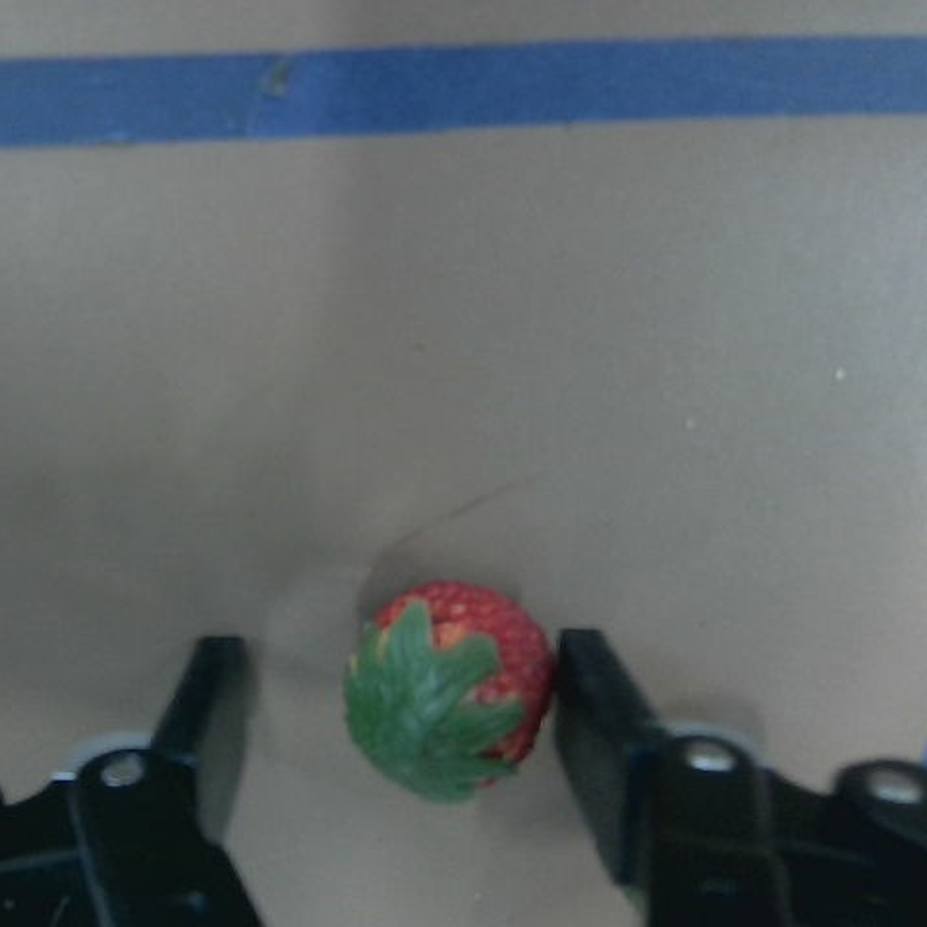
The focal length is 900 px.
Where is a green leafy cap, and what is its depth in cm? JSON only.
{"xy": [418, 723], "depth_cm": 12.6}
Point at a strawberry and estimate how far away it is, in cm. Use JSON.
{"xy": [450, 667], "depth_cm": 12.6}
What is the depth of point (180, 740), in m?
0.12
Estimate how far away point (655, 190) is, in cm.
12.4
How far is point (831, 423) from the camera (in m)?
0.15
